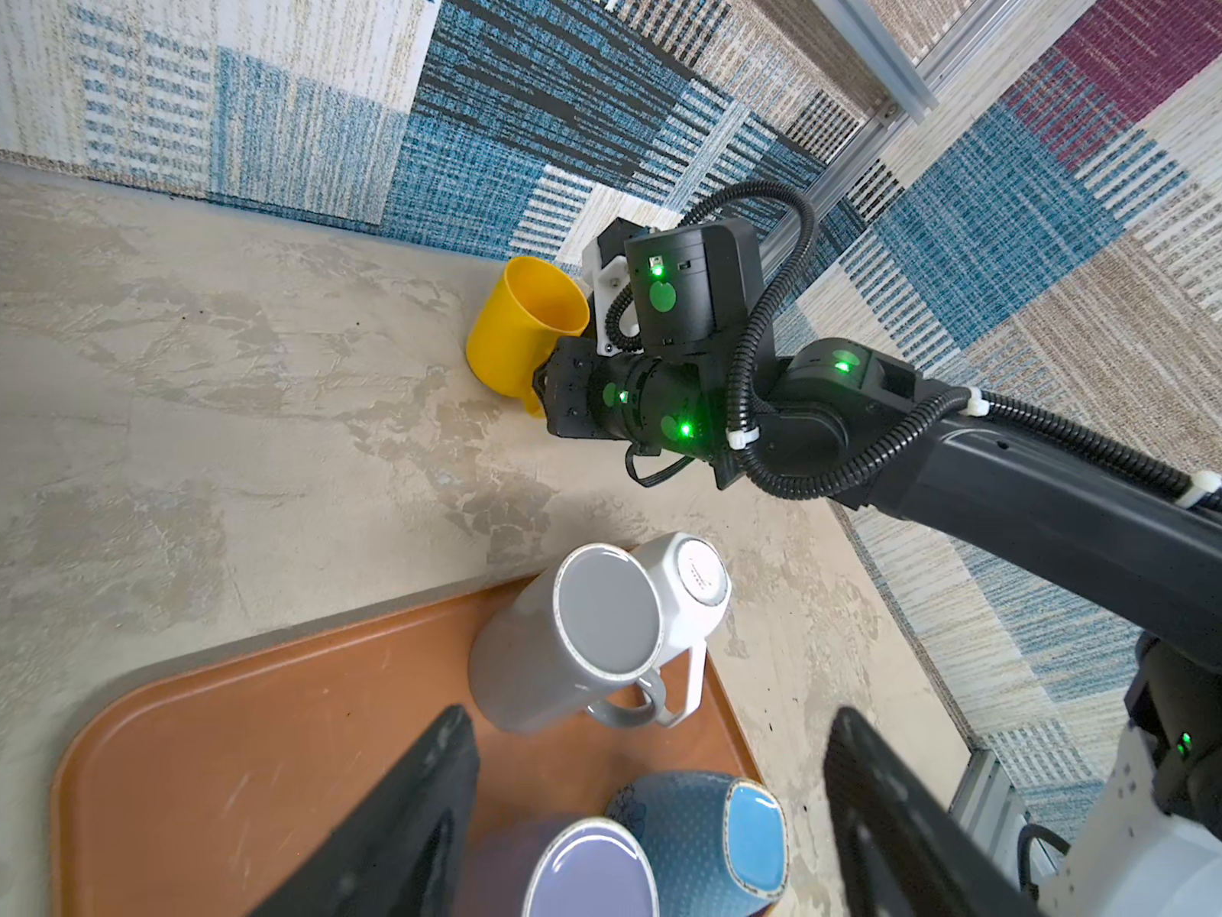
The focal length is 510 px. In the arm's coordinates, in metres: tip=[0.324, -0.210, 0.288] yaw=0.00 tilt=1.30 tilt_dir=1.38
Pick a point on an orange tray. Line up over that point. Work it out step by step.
Orange tray: at (214, 775)
Going straight down, the gripper lands at: (340, 892)
Gap right in the image ≈ -0.072 m
Gap up in the image ≈ 0.038 m
Image right, in the arm's axes = (cos(yaw), sin(yaw)) = (cos(0.00), sin(0.00)) = (1.000, 0.000)
Image up, in the arm's axes = (-sin(yaw), cos(yaw)) = (0.000, 1.000)
Move = gap right × image right + gap up × image up = -0.072 × (1.000, 0.000) + 0.038 × (0.000, 1.000) = (-0.072, 0.038) m
Target = tip + move = (0.324, -0.210) + (-0.072, 0.038) = (0.252, -0.172) m
Distance to move = √((-0.072)² + 0.038²) = 0.081 m
Lined up to begin with (within 0.02 m)? 0.081 ≥ 0.02, so no
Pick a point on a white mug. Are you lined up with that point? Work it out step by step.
White mug: at (682, 565)
Going straight down, the gripper lands at: (340, 892)
Gap right in the image ≈ 0.129 m
Gap up in the image ≈ 0.157 m
Image right, in the arm's axes = (cos(yaw), sin(yaw)) = (cos(0.00), sin(0.00)) = (1.000, 0.000)
Image up, in the arm's axes = (-sin(yaw), cos(yaw)) = (0.000, 1.000)
Move = gap right × image right + gap up × image up = 0.129 × (1.000, 0.000) + 0.157 × (0.000, 1.000) = (0.129, 0.157) m
Target = tip + move = (0.324, -0.210) + (0.129, 0.157) = (0.453, -0.053) m
Distance to move = √(0.129² + 0.157²) = 0.203 m
Lined up (within 0.02 m)? 0.203 ≥ 0.02, so no
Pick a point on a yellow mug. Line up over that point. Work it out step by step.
Yellow mug: at (514, 313)
Going straight down, the gripper lands at: (340, 892)
Gap right in the image ≈ -0.019 m (measured parallel to the ground, though from here the point appears right of the landing spot)
Gap up in the image ≈ 0.329 m
Image right, in the arm's axes = (cos(yaw), sin(yaw)) = (cos(0.00), sin(0.00)) = (1.000, 0.000)
Image up, in the arm's axes = (-sin(yaw), cos(yaw)) = (0.000, 1.000)
Move = gap right × image right + gap up × image up = -0.019 × (1.000, 0.000) + 0.329 × (0.000, 1.000) = (-0.019, 0.329) m
Target = tip + move = (0.324, -0.210) + (-0.019, 0.329) = (0.305, 0.119) m
Distance to move = √((-0.019)² + 0.329²) = 0.330 m
Lined up to begin with (within 0.02 m)? 0.330 ≥ 0.02, so no
